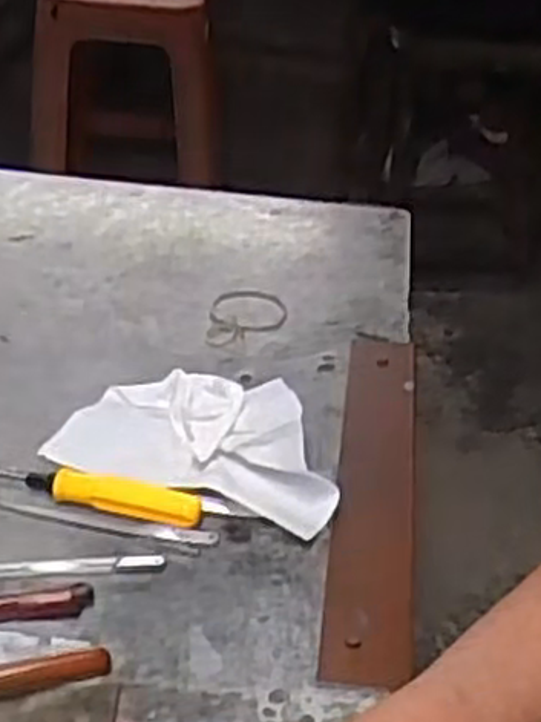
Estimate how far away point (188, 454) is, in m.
0.525
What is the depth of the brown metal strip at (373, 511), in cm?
53.6
